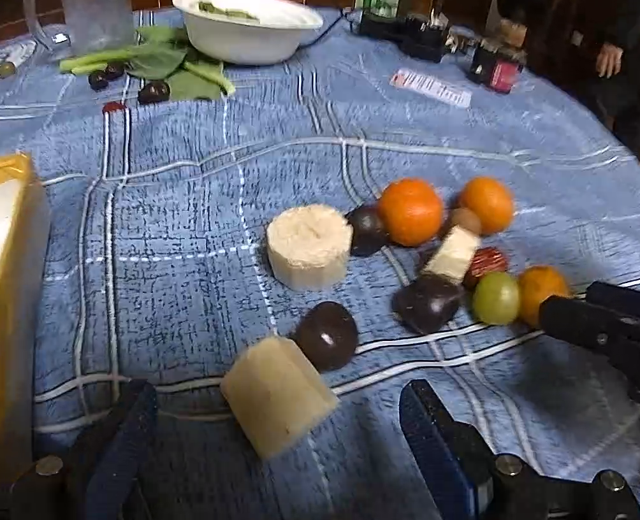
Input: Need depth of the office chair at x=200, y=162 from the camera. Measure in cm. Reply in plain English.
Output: I don't see any office chair in this image.
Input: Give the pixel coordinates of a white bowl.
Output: x=249, y=24
